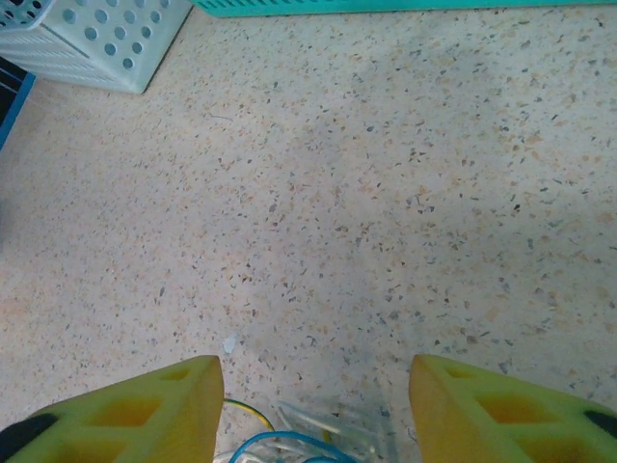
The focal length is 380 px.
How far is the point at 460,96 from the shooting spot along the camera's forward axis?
0.533ft

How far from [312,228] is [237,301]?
0.053 meters

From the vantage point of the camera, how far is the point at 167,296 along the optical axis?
0.216 metres

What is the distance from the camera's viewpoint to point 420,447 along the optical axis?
8.8cm

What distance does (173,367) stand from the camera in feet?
0.276

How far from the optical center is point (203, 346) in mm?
190

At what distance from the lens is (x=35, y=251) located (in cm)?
32.3

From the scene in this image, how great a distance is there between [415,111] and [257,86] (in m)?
0.111

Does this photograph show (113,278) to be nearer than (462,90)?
No

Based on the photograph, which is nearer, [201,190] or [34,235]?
[201,190]

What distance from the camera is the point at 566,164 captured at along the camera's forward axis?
0.435 feet

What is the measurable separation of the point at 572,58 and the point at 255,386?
0.608 ft

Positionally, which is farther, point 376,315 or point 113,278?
point 113,278

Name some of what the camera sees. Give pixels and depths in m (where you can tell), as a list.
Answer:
- counter [386,193]: 0.166 m
- cables [289,435]

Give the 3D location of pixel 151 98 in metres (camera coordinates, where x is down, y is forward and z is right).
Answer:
(-0.111, 0.304, -0.128)

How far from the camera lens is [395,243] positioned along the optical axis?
0.156 meters

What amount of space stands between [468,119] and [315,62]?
0.331ft

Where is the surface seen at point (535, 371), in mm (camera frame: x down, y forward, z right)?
(43, 117, 71)
